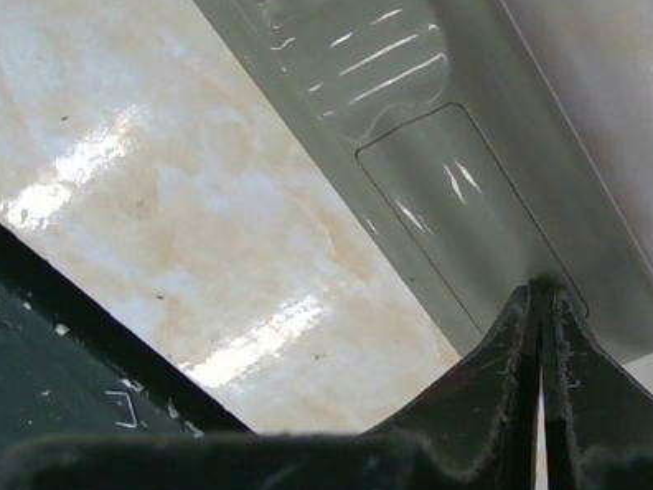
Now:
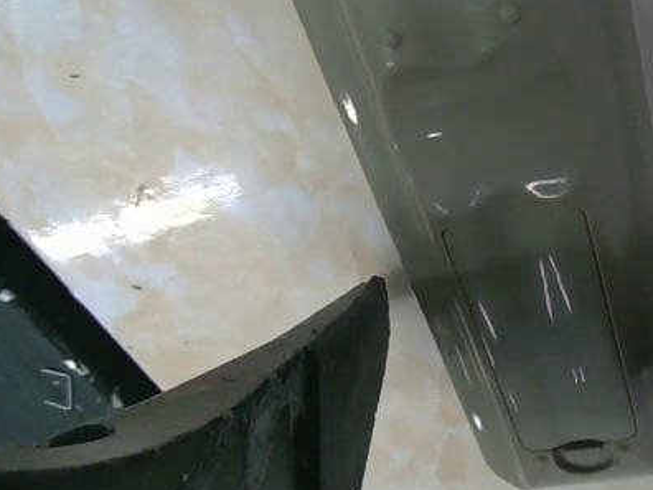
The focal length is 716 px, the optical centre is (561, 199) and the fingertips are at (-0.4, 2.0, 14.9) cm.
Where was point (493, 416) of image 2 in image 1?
[459, 324]
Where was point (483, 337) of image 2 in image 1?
[418, 238]
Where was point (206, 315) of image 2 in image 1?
[222, 310]
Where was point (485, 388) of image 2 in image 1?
[443, 295]
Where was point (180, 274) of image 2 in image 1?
[190, 276]
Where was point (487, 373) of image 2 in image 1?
[437, 281]
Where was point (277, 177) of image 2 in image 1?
[241, 165]
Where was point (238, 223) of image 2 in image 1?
[222, 216]
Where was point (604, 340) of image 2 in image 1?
[520, 214]
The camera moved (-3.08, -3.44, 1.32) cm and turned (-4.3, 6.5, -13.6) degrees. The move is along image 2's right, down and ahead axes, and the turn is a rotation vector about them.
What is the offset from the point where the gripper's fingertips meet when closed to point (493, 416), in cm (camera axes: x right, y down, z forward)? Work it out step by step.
In image 1: (459, 324)
Lens distortion: small
Without the rotation = (459, 324) rotated by (4.3, -6.5, 13.6) degrees = (356, 235)
Shift in y = 235 − 416 = -181 px
Pixels from centre = 235 − 199 = 36 px
Depth = (focal length × move down − pixels from centre × move ahead) / shift = (716 × (-3.44) − 36 × 1.32) / (-181) = (-2463.04 − 47.52) / (-181) = -2510.56 / (-181) = 13.9 cm
Right of the camera = (x − centre x) × depth / focal length = (493 − 561) × 13.9 / 716 = -1.3 cm
Down from the camera = (y − centre y) × depth / focal length = (416 − 199) × 13.9 / 716 = 4.2 cm
From the fingertips = (right, down, depth) − fingertips = (-1.3, 4.2, 13.9) − (-0.4, 2.0, 14.9) = (-0.9, 2.2, -1.0) cm
Between the fingers? yes
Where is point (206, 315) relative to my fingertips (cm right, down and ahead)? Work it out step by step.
In image 1: (222, 310)
Lens distortion: small
Without the rotation = (222, 310) rotated by (4.3, -6.5, 13.6) degrees = (107, 164)
Shift in y = 164 − 315 = -151 px
Pixels from centre = 164 − 199 = -35 px
Depth = (focal length × move down − pixels from centre × move ahead) / shift = (716 × (-3.44) − (-35) × 1.32) / (-151) = (-2463.04 − (-46.2)) / (-151) = -2416.84 / (-151) = 16.0 cm
Right of the camera = (x − centre x) × depth / focal length = (206 − 561) × 16.0 / 716 = -7.9 cm
Down from the camera = (y − centre y) × depth / focal length = (315 − 199) × 16.0 / 716 = 2.6 cm
From the fingertips = (right, down, depth) − fingertips = (-7.9, 2.6, 16.0) − (-0.4, 2.0, 14.9) = (-7.5, 0.6, 1.1) cm
Between the fingers? no
